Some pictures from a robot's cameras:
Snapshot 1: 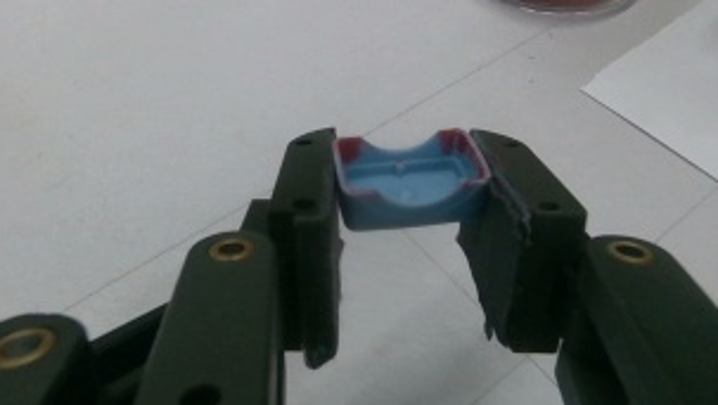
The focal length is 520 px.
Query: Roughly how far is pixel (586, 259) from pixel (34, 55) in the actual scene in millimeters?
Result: 240
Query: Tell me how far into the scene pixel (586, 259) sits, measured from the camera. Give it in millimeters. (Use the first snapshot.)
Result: 74
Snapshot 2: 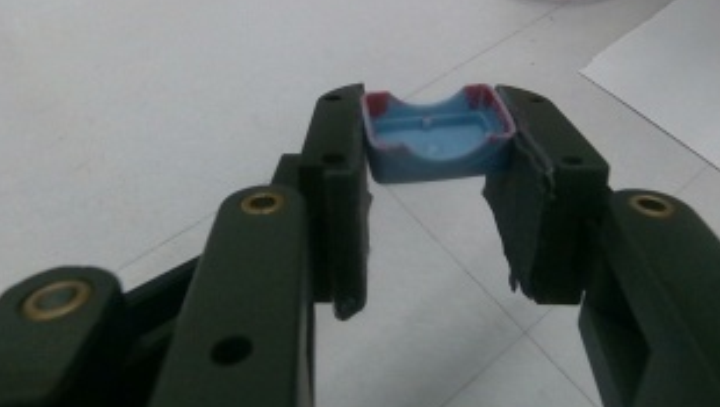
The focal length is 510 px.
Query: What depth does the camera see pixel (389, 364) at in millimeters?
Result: 141
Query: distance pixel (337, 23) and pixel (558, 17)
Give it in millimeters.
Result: 98
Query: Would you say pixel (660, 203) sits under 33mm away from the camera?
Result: Nope
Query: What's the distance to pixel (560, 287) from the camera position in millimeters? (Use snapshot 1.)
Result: 81
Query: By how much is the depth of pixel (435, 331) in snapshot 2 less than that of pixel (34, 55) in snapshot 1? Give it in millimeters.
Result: 81
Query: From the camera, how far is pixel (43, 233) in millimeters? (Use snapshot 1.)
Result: 168
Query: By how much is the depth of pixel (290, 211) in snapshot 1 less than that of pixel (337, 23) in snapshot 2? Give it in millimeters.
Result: 143
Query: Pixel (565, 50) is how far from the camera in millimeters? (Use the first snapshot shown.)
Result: 210
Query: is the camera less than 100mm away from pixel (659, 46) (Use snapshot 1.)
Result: Nope
